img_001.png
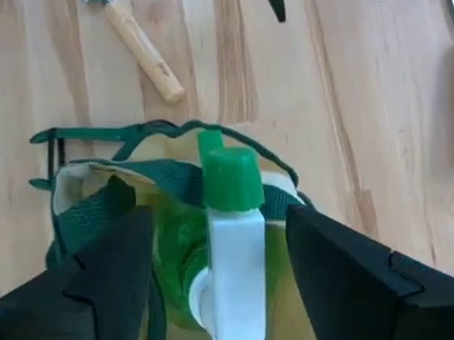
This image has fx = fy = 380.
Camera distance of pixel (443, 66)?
approx. 28.9 cm
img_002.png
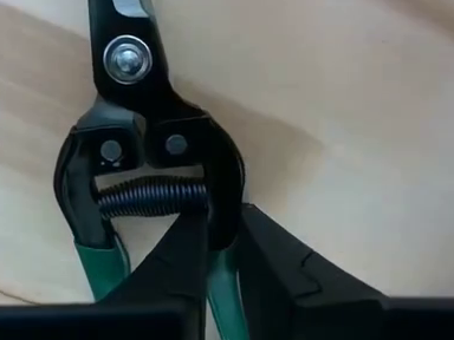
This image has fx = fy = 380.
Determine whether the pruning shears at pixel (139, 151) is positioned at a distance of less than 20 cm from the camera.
yes
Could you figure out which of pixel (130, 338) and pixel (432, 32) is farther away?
pixel (432, 32)
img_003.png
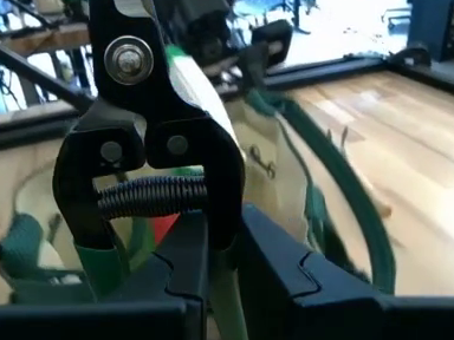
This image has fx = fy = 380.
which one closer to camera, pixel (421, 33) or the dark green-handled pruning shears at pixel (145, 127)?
the dark green-handled pruning shears at pixel (145, 127)
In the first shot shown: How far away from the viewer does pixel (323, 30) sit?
approx. 29.2 cm
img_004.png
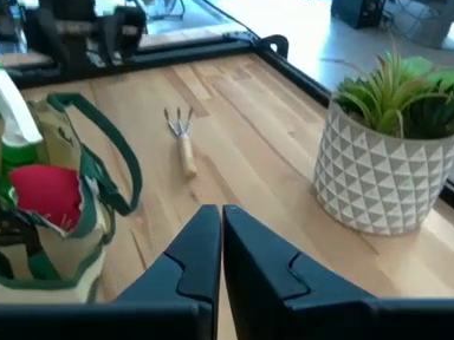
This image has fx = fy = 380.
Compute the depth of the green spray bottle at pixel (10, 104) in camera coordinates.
approx. 30.2 cm
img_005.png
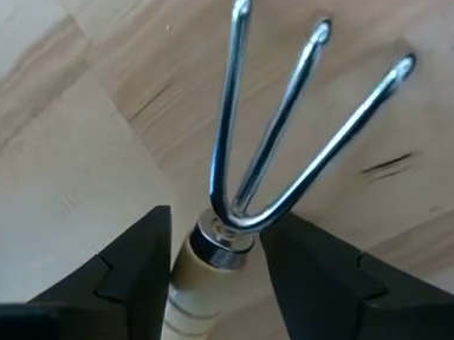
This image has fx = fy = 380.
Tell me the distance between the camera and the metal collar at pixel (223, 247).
approx. 9.2 cm
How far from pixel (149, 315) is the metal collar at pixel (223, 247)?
approx. 2.5 cm
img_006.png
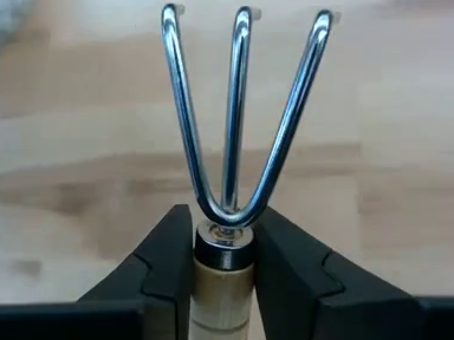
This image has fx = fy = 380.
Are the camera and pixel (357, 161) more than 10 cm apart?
yes
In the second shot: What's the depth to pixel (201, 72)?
approx. 9.0 cm
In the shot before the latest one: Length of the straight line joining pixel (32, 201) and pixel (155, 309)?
approx. 5.5 cm
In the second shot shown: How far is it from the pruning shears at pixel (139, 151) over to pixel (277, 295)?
approx. 4.6 cm
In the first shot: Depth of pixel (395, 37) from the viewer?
approx. 29.1 cm
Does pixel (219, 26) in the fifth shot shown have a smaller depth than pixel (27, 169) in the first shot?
yes
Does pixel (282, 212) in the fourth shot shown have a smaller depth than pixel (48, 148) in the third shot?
yes
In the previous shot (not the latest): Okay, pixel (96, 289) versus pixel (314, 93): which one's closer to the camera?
pixel (96, 289)
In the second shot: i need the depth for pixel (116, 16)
approx. 8.0 cm
